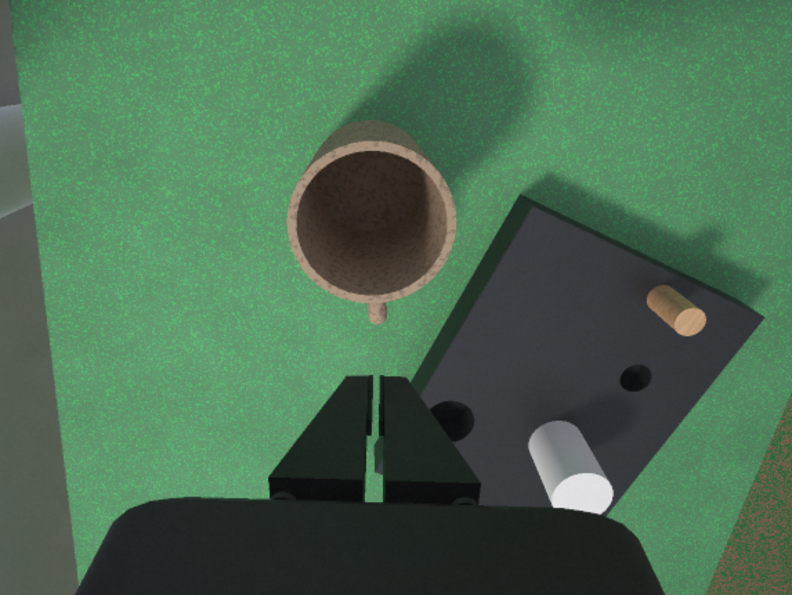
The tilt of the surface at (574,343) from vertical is 90 degrees.
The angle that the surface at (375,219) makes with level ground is 0 degrees.
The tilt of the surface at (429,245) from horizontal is 89 degrees.
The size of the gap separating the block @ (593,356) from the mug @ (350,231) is 5 centimeters.
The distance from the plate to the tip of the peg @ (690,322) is 3 centimeters.
